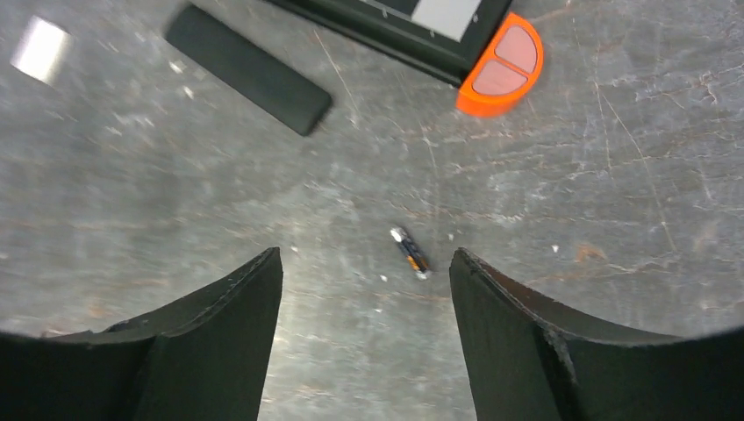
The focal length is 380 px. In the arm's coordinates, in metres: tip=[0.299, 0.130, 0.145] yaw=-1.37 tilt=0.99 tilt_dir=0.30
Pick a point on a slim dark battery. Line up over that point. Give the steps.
Slim dark battery: at (417, 260)
Going straight down, the gripper lands at: (395, 251)
Offset right in the image ≈ 0.016 m
Offset up in the image ≈ -0.006 m
Image right, in the arm's axes = (cos(yaw), sin(yaw)) = (cos(-1.37), sin(-1.37)) = (0.199, -0.980)
Image up, in the arm's axes = (-sin(yaw), cos(yaw)) = (0.980, 0.199)
Move = offset right * image right + offset up * image up = 0.016 * (0.199, -0.980) + (-0.006) * (0.980, 0.199) = (-0.003, -0.017) m
Target = tip + move = (0.299, 0.130) + (-0.003, -0.017) = (0.296, 0.113) m
Distance to move = sqrt((-0.003)^2 + (-0.017)^2) = 0.017 m
Lined up already (within 0.02 m)? 0.017 < 0.02, so yes
